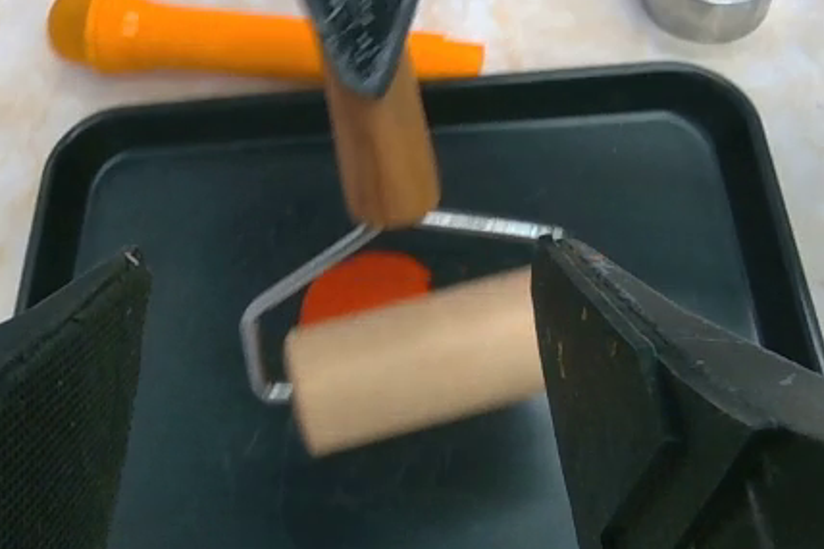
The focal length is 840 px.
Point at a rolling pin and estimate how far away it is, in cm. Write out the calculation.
Location: (414, 365)
Endpoints: (401, 303), (433, 424)
Size in pixels = sqrt((433 - 401)**2 + (424 - 303)**2) = 125 px
Real size ~ 3.9 cm
Depth = focal length * real size / size in pixels = 840 * 3.9 / 125 = 26.2 cm
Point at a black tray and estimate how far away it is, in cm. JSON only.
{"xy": [414, 524], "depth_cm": 33.3}
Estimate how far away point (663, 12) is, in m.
0.427
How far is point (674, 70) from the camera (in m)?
0.395
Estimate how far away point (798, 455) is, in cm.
6.4
